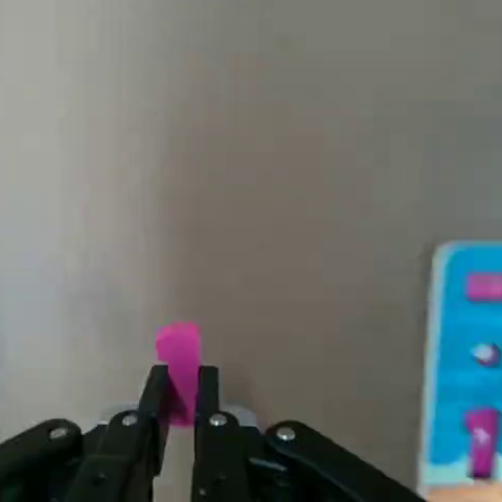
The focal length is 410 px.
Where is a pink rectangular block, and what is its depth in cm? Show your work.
Position in the image: (483, 287)
Opposite edges: (493, 273), (493, 301)
Apparent size = 301 - 273 = 28 px
Actual size ≈ 1.3 cm
Distance = focal length × actual size / apparent size = 410 × 1.3 / 28 = 19.0 cm
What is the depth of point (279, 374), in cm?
21.2
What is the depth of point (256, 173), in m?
0.197
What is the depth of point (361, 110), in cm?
18.9
